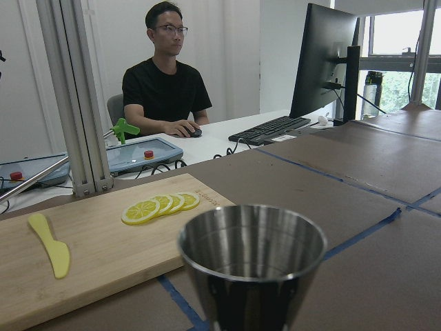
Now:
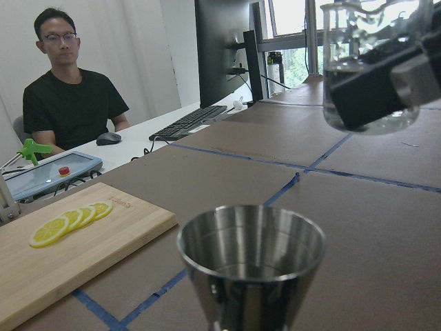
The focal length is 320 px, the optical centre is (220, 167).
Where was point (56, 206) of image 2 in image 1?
[146, 188]
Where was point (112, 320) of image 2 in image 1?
[196, 317]
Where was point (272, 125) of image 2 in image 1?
[367, 149]
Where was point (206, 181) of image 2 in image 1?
[293, 195]
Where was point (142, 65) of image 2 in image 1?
[230, 65]
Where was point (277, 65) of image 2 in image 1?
[374, 86]
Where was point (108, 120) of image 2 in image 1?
[190, 113]
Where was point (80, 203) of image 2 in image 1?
[169, 190]
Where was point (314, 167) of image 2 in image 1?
[418, 206]
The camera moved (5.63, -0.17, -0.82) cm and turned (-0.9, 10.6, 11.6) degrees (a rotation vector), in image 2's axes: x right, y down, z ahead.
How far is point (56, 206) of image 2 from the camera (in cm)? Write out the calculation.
Same point in image 1: (146, 188)
Lens distortion: small
With the camera's turn undone = (146, 188) rotated by (0.9, -10.6, -11.6) degrees = (86, 206)
Parallax in x = 86 - 56 = 30 px
Pixels from centre = 86 - 220 = -134 px
Depth = (focal length * move right - pixels from centre * move ahead) / parallax = (320 * 5.63 - (-134) * (-0.82)) / 30 = (1801.6 - 109.88) / 30 = 1691.72 / 30 = 56.4 cm
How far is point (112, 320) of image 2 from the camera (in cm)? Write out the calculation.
Same point in image 1: (196, 317)
Lens distortion: small
With the camera's turn undone = (196, 317) rotated by (0.9, -10.6, -11.6) degrees = (167, 322)
Parallax in x = 167 - 112 = 55 px
Pixels from centre = 167 - 220 = -53 px
Depth = (focal length * move right - pixels from centre * move ahead) / parallax = (320 * 5.63 - (-53) * (-0.82)) / 55 = (1801.6 - 43.46) / 55 = 1758.14 / 55 = 32.0 cm
